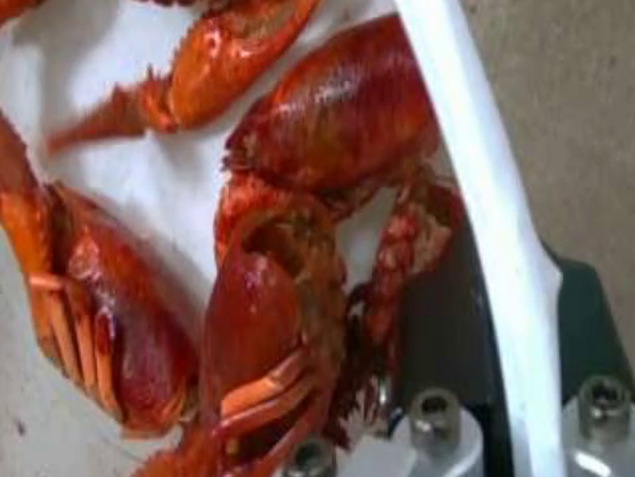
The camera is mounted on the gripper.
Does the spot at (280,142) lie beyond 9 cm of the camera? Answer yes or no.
yes
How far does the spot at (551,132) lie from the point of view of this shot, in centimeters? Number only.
72.7
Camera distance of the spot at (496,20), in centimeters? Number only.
74.9
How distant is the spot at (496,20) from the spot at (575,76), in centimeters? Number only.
10.9
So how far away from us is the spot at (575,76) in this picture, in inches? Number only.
27.8
